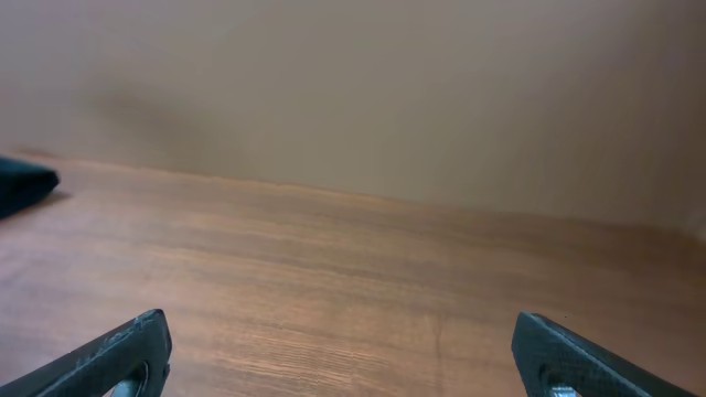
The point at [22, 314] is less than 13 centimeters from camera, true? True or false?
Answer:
False.
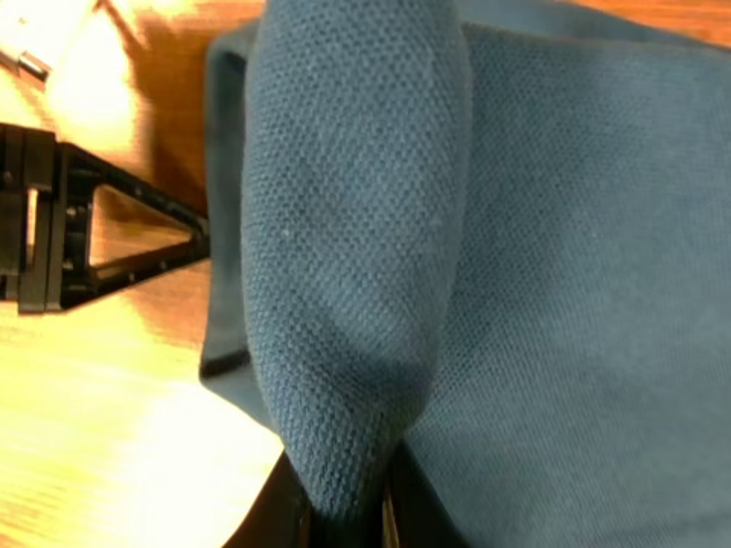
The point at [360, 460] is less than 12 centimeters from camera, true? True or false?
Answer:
True.
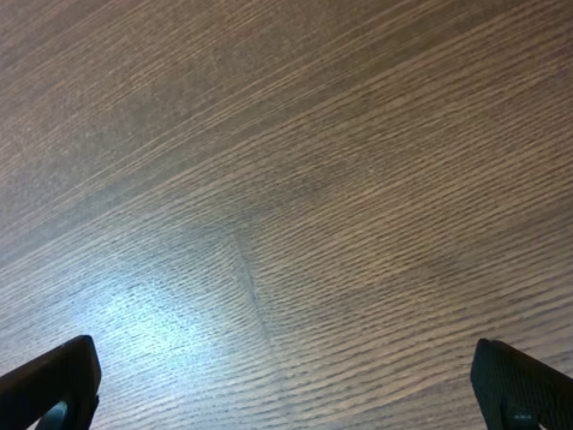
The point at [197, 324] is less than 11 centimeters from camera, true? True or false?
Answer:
False.
